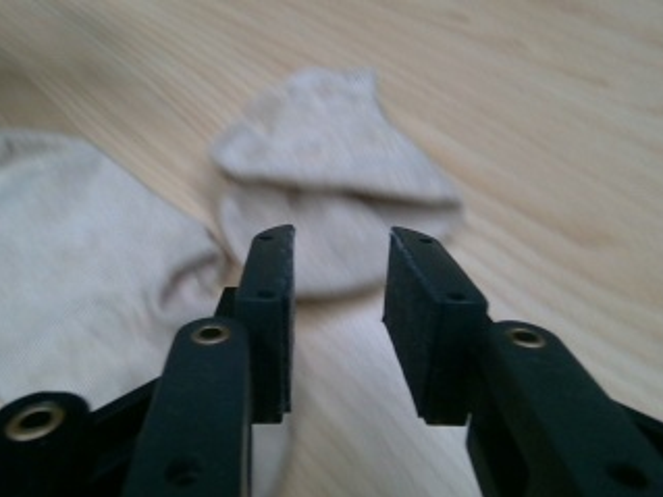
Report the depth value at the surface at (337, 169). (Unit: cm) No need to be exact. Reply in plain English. 19cm.
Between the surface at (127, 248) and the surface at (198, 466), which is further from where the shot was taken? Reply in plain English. The surface at (127, 248).
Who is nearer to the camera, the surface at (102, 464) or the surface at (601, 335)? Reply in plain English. the surface at (102, 464)
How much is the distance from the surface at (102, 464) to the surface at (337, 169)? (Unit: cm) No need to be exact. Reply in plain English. Just about 14cm.
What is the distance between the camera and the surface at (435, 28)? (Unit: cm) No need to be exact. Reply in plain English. Close to 26cm.
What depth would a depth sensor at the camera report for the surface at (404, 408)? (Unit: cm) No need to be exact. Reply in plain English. Approximately 14cm.
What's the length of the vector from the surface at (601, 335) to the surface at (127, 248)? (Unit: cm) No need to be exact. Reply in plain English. It comes to 17cm.
